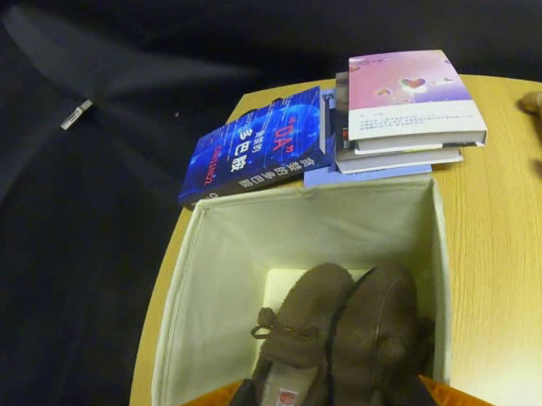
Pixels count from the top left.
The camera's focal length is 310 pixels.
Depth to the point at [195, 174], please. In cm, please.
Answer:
52.5 cm
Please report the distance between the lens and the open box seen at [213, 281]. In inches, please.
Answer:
10.9 in
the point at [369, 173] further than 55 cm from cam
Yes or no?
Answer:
no
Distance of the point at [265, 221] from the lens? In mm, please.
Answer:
288 mm
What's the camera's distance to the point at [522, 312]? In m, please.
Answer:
0.228 m
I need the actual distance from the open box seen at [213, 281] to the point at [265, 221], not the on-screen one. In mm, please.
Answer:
80 mm
